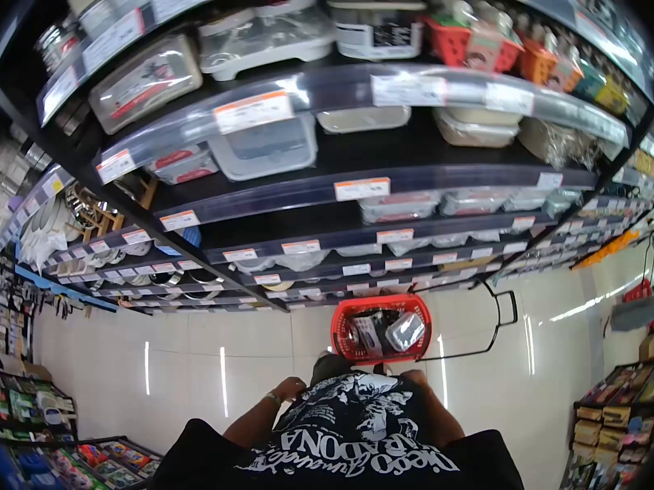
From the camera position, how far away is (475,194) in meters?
0.50

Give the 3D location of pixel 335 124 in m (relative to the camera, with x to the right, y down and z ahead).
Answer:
(0.018, -0.237, 0.453)

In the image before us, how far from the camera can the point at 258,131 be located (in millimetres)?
436

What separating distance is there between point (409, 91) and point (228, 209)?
38.9cm

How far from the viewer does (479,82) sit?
0.754 feet

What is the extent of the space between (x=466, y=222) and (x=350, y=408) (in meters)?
0.59

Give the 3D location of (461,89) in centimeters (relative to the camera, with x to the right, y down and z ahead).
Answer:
(17.1, -19.8, 23.9)

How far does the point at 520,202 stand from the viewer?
54.8cm

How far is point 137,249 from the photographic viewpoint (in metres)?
0.71

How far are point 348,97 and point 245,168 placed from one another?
26.0 centimetres

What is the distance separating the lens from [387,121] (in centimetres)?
44.4

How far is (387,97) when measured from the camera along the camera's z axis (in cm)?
25.7

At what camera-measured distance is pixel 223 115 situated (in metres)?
0.26

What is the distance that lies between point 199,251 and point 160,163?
309 millimetres

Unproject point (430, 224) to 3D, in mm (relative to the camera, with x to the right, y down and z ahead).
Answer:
(281, -56, 644)

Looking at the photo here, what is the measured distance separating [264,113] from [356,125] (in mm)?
242

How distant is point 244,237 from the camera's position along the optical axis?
2.467ft

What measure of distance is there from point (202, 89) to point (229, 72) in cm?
5.1
